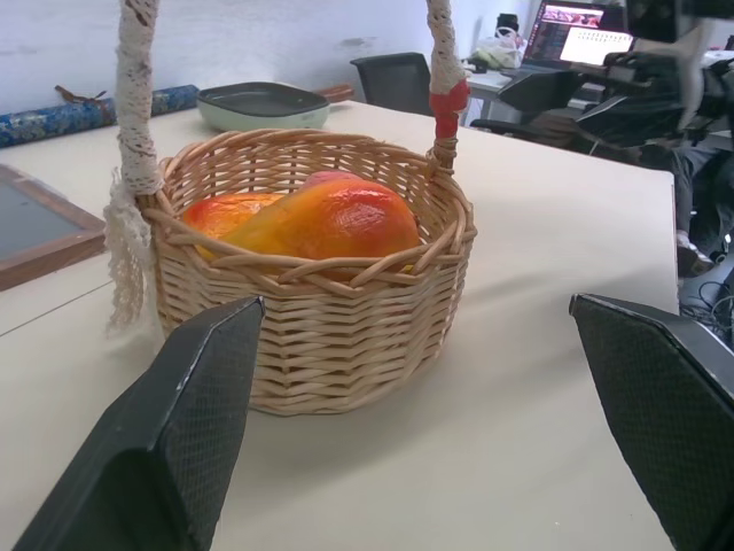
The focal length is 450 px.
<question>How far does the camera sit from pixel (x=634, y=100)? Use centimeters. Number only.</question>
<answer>31.2</answer>
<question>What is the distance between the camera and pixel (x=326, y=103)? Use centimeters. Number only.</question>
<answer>69.4</answer>
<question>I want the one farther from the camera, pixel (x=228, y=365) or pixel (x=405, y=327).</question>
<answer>pixel (x=405, y=327)</answer>
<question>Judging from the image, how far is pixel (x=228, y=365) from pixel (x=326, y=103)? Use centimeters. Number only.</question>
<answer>67.7</answer>
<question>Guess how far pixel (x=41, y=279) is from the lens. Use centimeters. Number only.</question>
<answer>34.0</answer>
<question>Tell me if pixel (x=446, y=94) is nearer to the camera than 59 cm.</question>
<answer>Yes.</answer>
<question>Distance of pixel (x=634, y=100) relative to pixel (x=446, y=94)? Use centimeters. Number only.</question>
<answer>14.5</answer>
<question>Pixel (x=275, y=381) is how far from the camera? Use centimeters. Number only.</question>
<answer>23.8</answer>
